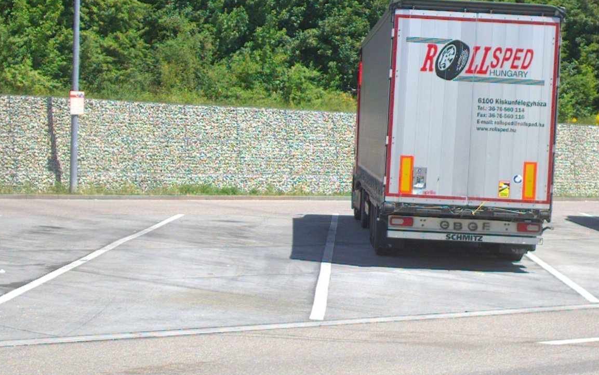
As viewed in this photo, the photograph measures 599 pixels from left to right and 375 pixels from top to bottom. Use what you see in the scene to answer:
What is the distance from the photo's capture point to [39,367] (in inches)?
550

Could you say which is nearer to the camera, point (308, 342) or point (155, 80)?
point (308, 342)

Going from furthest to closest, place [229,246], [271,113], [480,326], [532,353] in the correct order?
1. [271,113]
2. [229,246]
3. [480,326]
4. [532,353]

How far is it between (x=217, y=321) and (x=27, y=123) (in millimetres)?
30207

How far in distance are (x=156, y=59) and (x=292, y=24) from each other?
230 inches

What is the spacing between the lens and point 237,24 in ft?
186

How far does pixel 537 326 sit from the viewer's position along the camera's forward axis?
18.6 meters

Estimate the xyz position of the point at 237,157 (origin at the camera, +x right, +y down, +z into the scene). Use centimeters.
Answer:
(-183, -86, 5276)

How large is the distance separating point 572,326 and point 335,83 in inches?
1617

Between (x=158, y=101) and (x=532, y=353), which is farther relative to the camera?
(x=158, y=101)

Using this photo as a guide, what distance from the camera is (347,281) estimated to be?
939 inches

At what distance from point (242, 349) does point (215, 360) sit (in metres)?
1.04

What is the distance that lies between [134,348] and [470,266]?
1256cm

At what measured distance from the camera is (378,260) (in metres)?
27.8

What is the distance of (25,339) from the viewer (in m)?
16.4

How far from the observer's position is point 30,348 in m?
15.8

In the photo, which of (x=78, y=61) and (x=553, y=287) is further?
(x=78, y=61)

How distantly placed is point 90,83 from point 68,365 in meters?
34.4

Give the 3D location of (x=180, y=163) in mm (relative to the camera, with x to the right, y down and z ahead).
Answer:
(-3410, -678, 51246)

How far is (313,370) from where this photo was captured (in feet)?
45.7

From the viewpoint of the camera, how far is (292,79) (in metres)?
58.3

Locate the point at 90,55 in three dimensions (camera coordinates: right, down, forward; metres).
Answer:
(-6.13, -3.82, 52.40)

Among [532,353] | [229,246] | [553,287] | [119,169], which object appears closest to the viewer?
[532,353]
